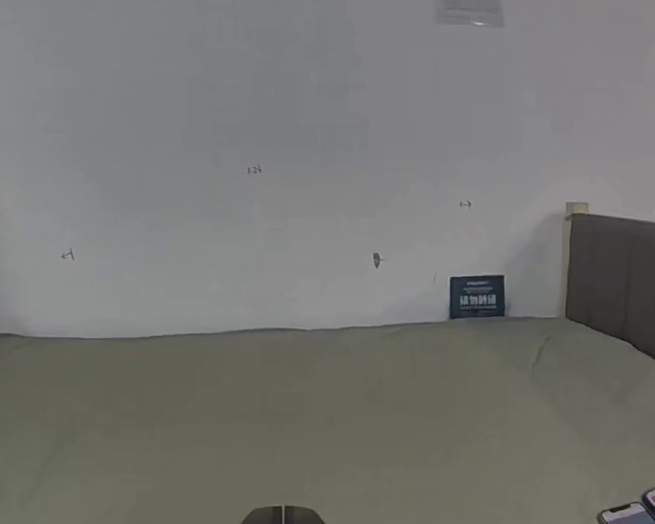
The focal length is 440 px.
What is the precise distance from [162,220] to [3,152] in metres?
0.650

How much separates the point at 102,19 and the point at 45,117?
36.4 cm

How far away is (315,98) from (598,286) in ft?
3.014

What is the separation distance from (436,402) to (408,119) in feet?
2.706

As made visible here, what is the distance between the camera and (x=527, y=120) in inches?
48.84

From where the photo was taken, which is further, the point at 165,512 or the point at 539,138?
the point at 539,138

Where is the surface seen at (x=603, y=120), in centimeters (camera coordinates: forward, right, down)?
(124.2, 90.3, -48.3)

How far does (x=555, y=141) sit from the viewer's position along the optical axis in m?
1.249

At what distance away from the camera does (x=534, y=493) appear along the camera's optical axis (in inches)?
18.39

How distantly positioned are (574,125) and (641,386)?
898 millimetres

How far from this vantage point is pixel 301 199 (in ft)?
4.128

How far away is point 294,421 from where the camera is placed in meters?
0.688

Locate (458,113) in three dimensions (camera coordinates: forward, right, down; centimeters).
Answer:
(123.5, 38.8, -44.1)

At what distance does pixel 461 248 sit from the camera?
1.288 meters

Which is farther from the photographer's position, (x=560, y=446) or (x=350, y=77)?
(x=350, y=77)

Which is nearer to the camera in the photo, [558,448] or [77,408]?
[558,448]

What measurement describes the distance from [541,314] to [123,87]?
1.480m

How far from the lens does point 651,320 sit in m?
0.787

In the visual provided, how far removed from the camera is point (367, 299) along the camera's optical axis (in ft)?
4.264

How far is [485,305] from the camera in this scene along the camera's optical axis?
1.310 meters

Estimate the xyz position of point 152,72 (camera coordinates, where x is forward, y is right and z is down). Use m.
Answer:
(1.192, -0.507, -0.584)

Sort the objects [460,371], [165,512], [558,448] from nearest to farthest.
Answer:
[165,512] < [558,448] < [460,371]

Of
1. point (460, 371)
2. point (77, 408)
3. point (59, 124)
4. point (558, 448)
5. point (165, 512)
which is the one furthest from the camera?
point (59, 124)
